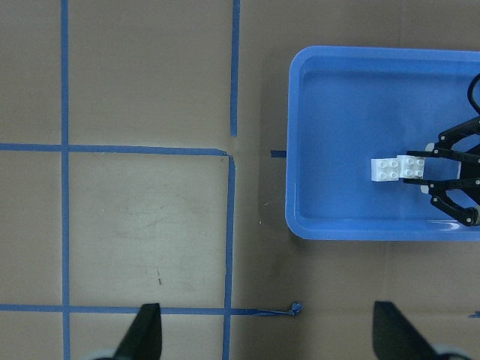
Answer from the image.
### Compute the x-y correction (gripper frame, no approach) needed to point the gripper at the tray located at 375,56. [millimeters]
Right by 166 mm and up by 190 mm.

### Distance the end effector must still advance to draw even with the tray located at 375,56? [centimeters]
33.6 cm.

